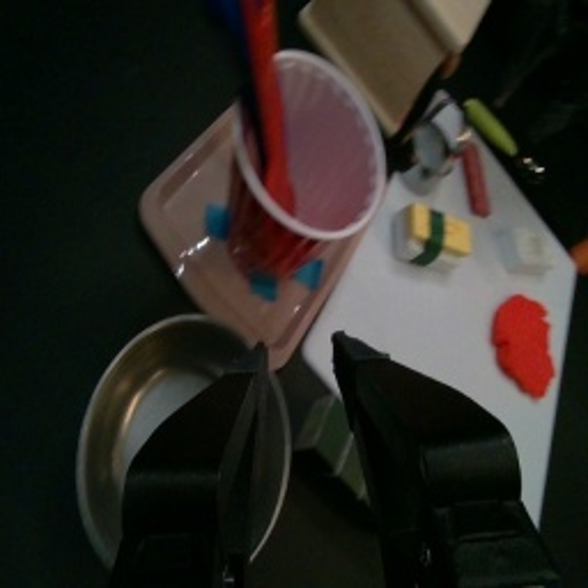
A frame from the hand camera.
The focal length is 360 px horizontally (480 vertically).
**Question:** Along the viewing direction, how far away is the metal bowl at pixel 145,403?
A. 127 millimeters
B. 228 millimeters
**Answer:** B

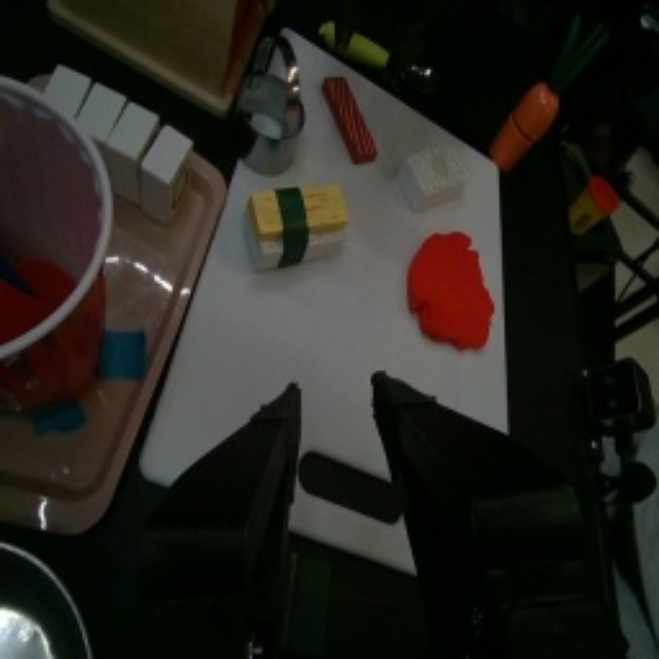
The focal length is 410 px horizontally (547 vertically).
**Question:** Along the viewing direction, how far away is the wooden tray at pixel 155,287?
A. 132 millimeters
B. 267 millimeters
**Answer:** B

